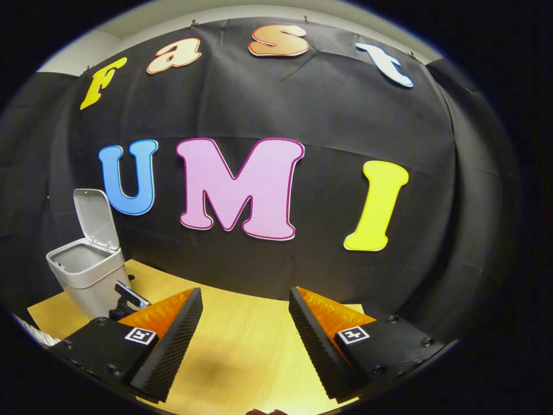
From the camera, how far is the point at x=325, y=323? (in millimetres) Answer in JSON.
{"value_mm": 88}
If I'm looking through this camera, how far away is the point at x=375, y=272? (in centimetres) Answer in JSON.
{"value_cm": 59.6}
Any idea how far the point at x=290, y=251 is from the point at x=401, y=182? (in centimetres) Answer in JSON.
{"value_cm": 45.7}
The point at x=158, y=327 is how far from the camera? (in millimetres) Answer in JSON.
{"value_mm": 67}
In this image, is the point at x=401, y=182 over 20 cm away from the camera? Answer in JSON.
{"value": true}
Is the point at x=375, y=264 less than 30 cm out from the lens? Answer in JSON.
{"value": false}
